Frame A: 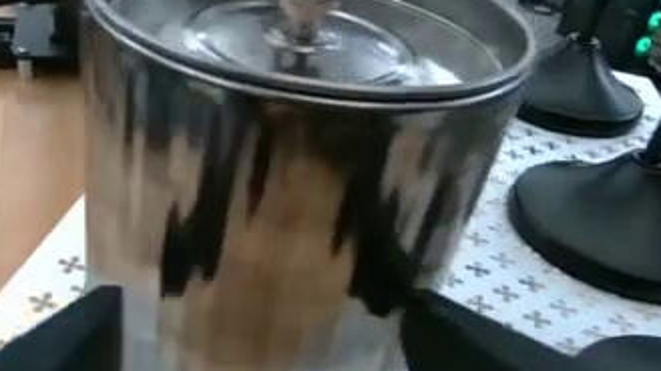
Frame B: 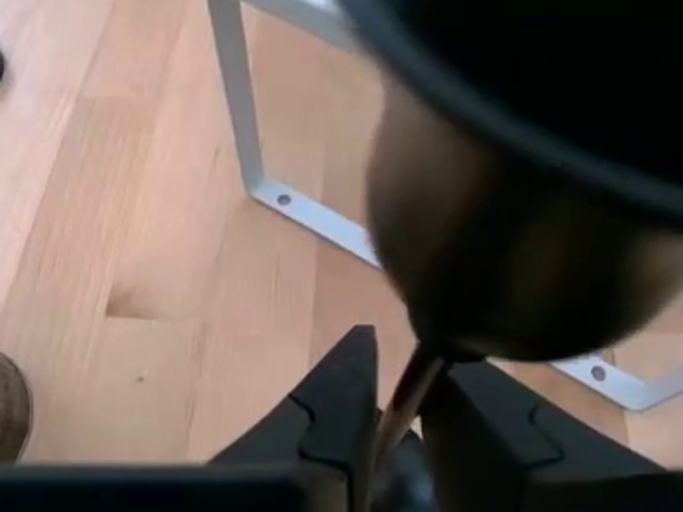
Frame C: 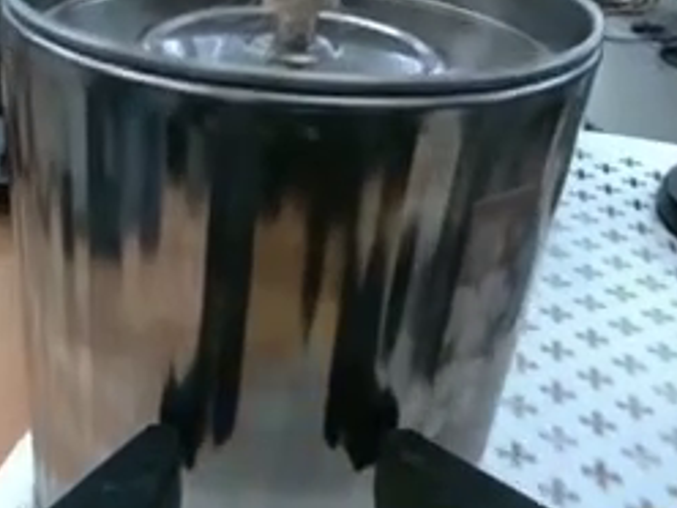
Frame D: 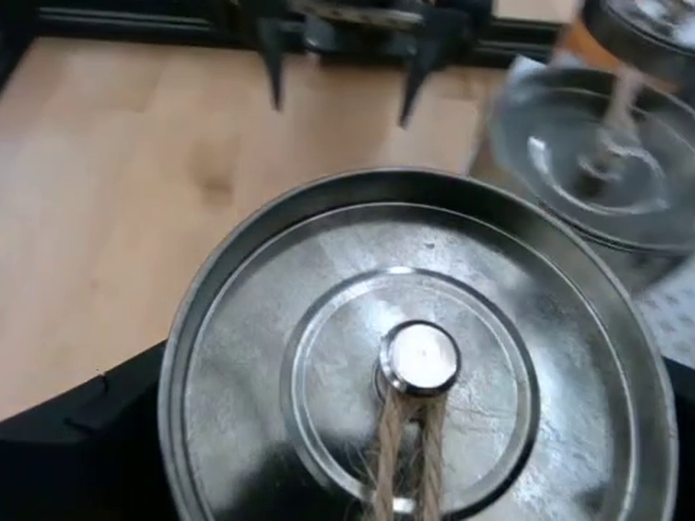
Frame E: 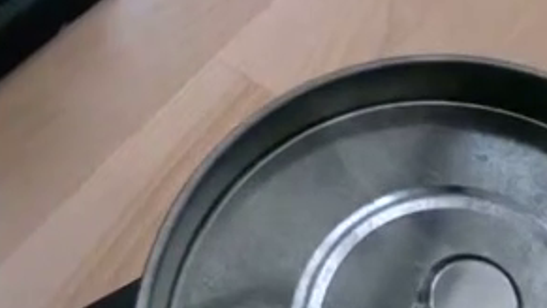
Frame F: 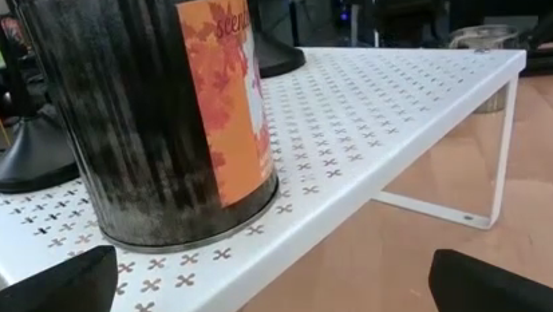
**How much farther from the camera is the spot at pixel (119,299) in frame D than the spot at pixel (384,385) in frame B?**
9.4 centimeters

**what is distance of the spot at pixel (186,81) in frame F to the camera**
approx. 12.6 centimeters

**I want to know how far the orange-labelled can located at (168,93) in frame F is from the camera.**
approx. 12.5 centimeters

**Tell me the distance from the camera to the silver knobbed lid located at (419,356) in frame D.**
approx. 7.5 centimeters

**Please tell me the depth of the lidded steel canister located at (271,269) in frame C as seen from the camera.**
approx. 9.2 centimeters

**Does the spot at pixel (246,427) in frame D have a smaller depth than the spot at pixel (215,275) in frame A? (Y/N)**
Y

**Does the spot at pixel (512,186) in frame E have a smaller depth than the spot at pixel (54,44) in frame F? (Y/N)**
Y

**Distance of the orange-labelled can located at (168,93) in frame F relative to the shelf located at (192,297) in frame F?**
approx. 6.0 centimeters

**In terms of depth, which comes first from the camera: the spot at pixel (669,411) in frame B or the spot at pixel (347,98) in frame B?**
the spot at pixel (669,411) in frame B

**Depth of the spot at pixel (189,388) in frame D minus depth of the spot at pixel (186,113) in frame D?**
approx. -37.2 centimeters

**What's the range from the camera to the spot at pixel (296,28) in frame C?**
approx. 11.2 centimeters

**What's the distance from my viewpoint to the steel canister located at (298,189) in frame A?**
approx. 9.1 centimeters

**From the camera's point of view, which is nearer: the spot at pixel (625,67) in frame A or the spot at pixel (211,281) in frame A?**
the spot at pixel (211,281) in frame A

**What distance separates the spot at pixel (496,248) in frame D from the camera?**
approx. 9.5 centimeters

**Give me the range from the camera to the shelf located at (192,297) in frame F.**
approx. 12.2 centimeters

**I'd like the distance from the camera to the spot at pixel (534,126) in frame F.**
approx. 54.3 centimeters

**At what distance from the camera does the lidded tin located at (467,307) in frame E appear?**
approx. 7.1 centimeters

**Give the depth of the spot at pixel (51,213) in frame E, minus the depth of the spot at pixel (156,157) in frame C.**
9.0 centimeters

